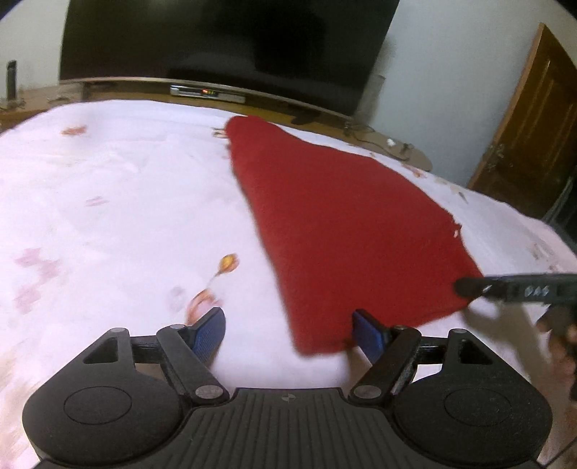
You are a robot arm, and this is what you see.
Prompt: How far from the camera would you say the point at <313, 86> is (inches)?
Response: 31 in.

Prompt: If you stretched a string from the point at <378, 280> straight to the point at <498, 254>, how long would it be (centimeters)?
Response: 37 cm.

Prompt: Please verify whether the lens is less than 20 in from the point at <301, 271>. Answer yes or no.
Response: Yes.

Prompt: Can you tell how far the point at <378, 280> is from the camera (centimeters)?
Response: 17 cm.

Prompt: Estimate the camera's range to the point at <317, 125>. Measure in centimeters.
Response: 86 cm.

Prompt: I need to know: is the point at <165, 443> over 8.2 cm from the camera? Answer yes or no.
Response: No.

